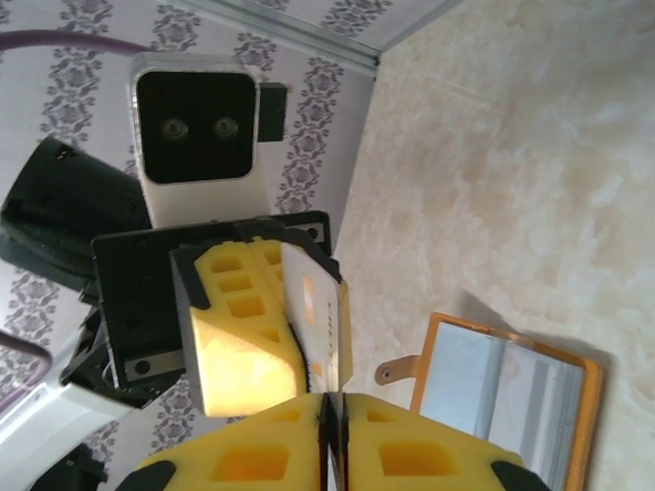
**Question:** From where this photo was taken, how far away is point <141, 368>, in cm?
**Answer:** 17.9

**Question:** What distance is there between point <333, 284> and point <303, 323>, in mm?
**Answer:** 32

